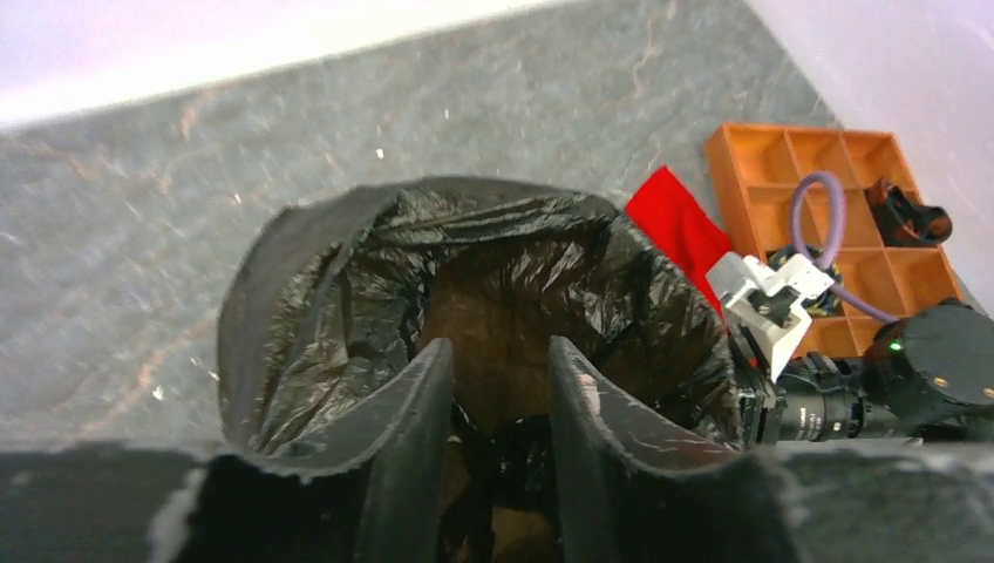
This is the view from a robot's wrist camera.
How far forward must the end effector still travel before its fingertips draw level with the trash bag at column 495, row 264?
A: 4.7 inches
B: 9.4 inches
A
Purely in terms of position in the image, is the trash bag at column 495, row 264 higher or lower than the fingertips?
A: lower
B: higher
B
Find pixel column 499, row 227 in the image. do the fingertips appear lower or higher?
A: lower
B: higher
A
